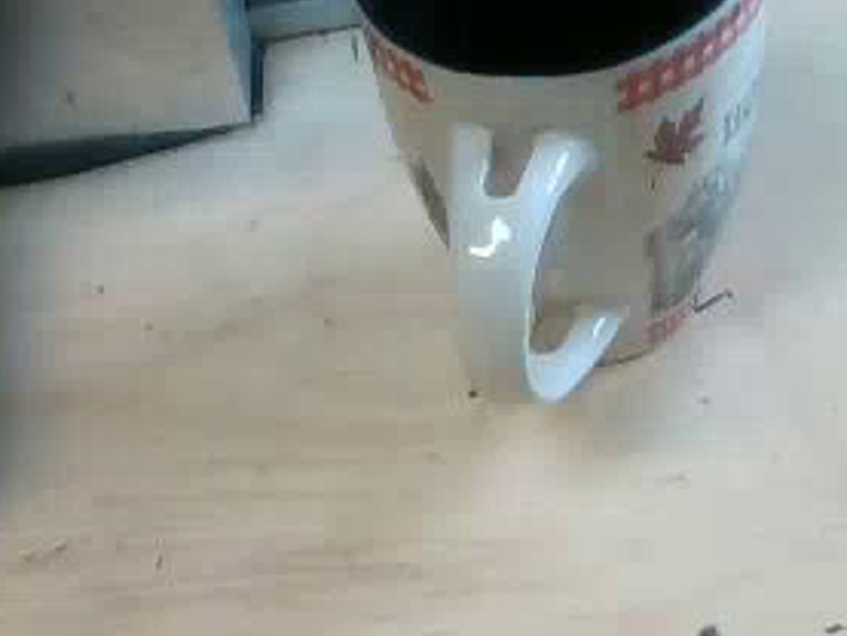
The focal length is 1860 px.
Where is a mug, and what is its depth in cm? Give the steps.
Location: (567, 81)
Endpoints: (383, 107), (756, 107)
Size in the image = 756 - 383 = 373 px
Physical size ≈ 7.5 cm
Depth = focal length * physical size / size in the image = 1860 * 7.5 / 373 = 37.4 cm
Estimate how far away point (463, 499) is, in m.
0.418
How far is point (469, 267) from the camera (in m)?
0.361
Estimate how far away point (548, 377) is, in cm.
38.8
